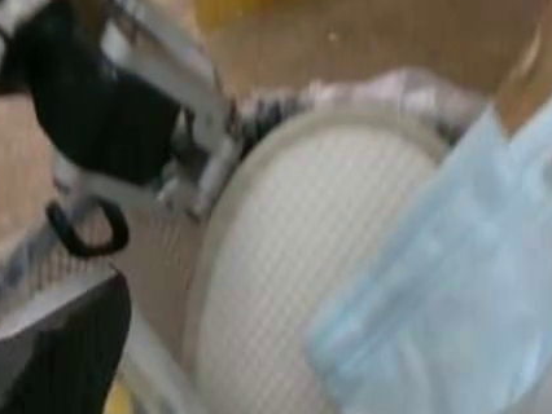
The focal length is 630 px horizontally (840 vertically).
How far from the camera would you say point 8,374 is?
0.091 meters

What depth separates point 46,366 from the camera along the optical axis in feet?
0.313

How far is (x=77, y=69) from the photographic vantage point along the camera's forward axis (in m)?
0.200

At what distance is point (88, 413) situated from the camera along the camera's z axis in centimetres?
10.7

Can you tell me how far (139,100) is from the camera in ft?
0.689

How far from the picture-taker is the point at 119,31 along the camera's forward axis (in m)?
0.209

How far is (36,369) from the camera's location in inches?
3.67
